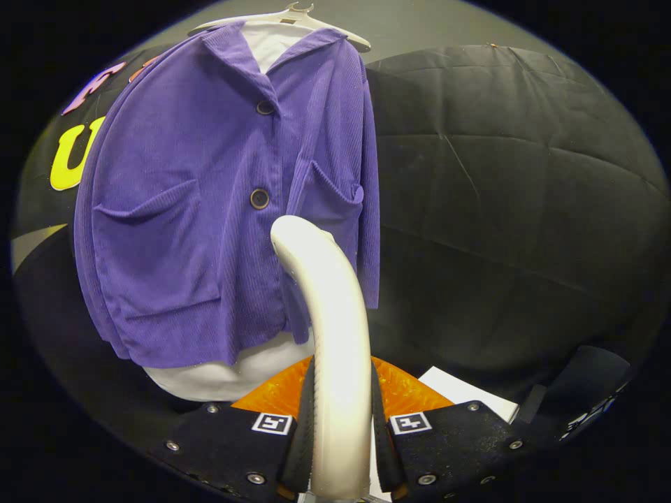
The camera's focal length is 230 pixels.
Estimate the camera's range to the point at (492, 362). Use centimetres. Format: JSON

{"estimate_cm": 43.4}

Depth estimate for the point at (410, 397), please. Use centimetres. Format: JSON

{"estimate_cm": 8.1}

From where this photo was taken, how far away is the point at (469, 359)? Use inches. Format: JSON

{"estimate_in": 19.3}

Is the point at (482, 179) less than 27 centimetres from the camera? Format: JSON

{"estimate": false}

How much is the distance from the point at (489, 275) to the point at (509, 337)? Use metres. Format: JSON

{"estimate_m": 0.194}

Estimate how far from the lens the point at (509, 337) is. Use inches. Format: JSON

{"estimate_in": 15.8}

